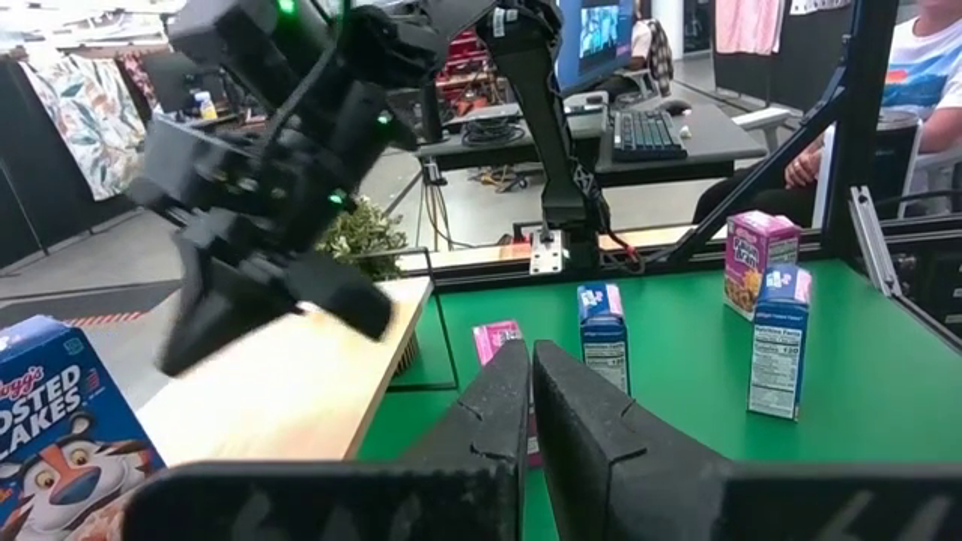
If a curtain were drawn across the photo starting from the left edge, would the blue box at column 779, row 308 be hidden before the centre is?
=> no
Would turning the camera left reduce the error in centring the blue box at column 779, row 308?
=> no
